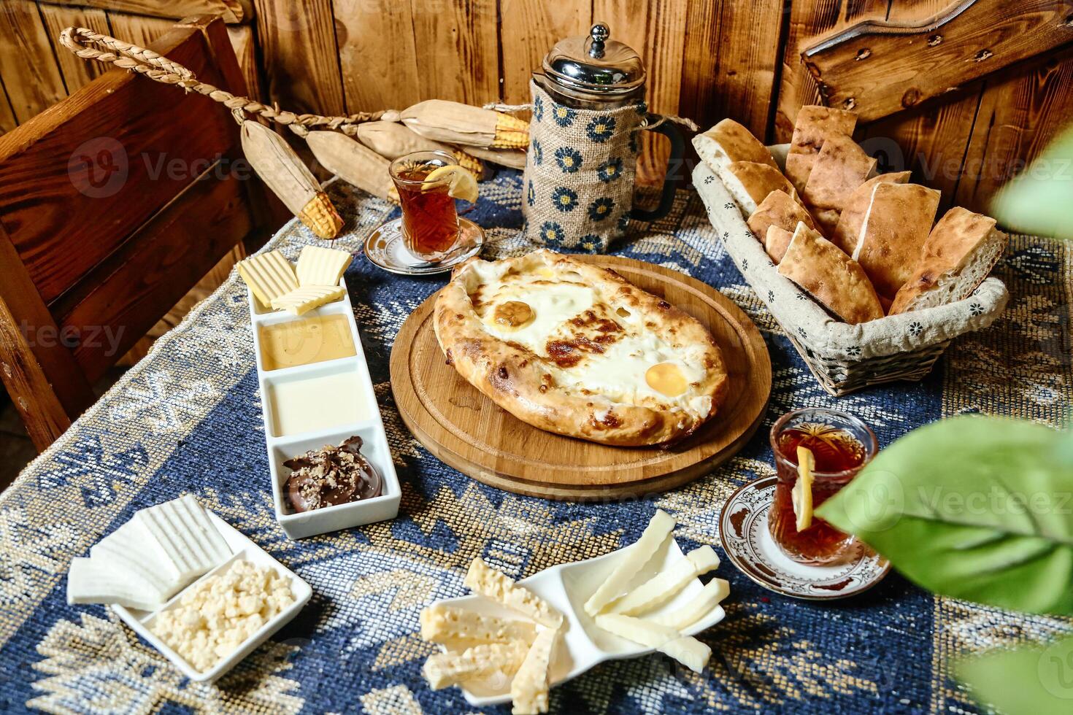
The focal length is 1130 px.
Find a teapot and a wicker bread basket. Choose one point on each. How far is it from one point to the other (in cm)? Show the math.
Teapot: at (590, 145), depth ≈ 108.8 cm
Wicker bread basket: at (833, 335), depth ≈ 90.2 cm
Gap across the image ≈ 26.3 cm
Depth gap = 108.8 - 90.2 = 18.6 cm
Straight-line distance = sqrt(gap across the image^2 + depth gap^2) = sqrt(26.3^2 + 18.6^2) = 32.2 cm
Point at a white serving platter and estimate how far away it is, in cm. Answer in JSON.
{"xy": [577, 621], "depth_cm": 77.7}
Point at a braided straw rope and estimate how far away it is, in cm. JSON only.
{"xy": [189, 82], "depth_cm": 118.7}
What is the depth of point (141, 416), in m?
0.965
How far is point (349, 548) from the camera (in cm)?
85.5
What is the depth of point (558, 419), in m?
0.896
